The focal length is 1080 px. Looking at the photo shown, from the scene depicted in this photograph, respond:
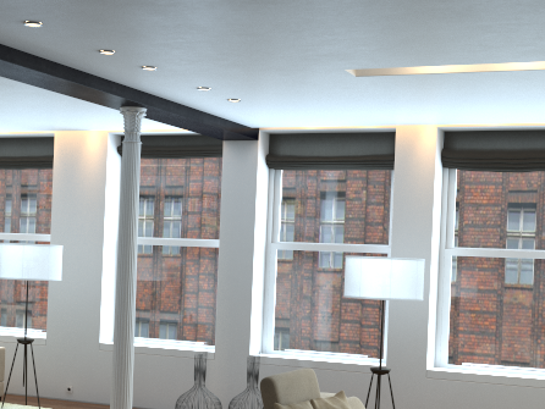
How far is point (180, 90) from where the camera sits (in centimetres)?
880

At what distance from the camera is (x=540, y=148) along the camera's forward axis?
34.4 ft

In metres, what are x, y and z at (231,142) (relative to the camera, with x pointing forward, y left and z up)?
(11.35, 0.43, 0.65)

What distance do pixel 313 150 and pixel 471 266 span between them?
2.00 meters

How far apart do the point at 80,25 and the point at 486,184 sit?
546 centimetres

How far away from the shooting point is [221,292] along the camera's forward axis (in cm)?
1128

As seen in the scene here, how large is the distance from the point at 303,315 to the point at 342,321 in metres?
0.43

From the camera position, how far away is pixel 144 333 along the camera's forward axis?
39.2 feet

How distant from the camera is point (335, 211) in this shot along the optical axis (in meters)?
11.3

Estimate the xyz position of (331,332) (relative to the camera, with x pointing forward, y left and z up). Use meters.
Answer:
(11.17, -0.61, -1.32)

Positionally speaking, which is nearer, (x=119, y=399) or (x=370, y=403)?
(x=119, y=399)

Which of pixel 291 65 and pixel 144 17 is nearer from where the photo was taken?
pixel 144 17

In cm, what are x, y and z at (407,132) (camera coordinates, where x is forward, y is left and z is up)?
(1068, -130, 69)

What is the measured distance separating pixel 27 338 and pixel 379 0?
6787mm

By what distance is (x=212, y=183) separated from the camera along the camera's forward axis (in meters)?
11.8

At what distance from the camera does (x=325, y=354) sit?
1118cm

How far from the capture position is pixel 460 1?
5.64m

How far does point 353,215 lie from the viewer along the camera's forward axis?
1120 cm

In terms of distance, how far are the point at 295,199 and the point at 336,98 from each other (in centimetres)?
265

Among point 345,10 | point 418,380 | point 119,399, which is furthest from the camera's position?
point 418,380

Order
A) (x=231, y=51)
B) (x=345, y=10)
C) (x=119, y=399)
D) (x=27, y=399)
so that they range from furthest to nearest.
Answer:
(x=27, y=399)
(x=119, y=399)
(x=231, y=51)
(x=345, y=10)

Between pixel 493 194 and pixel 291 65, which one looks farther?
pixel 493 194

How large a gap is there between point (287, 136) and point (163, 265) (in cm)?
201
